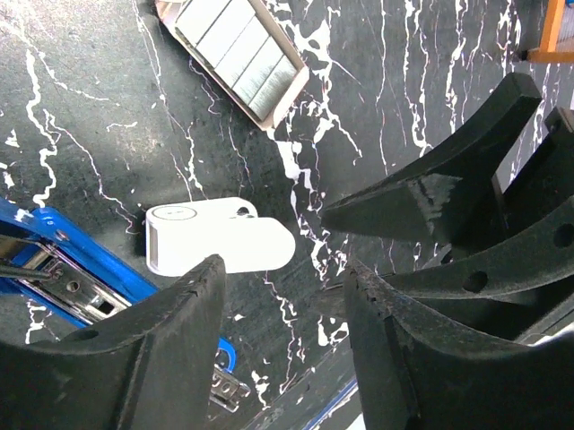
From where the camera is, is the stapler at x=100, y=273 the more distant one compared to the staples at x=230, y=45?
nope

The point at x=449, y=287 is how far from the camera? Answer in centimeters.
14.5cm

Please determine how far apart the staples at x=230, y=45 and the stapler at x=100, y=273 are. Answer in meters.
0.117m

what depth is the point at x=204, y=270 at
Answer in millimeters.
122mm

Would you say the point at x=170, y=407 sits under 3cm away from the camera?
nope

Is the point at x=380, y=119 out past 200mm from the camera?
yep

